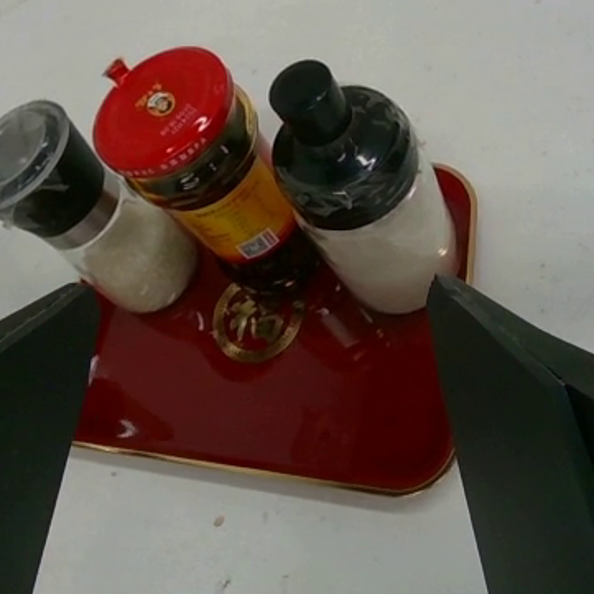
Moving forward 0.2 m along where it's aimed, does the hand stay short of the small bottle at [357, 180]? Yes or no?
no
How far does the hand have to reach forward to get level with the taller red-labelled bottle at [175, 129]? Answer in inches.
The taller red-labelled bottle at [175, 129]: 4.4 in.
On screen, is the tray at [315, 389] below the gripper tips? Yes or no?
Yes.
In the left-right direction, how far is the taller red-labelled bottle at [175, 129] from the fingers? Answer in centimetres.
My estimate is 3.7 cm to the left.
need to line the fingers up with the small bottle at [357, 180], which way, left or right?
Right, as far as I can tell.
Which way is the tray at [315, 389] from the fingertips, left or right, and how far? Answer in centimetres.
Something like 2.2 cm to the right.
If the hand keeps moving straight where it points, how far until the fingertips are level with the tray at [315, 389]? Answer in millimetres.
About 59 mm.
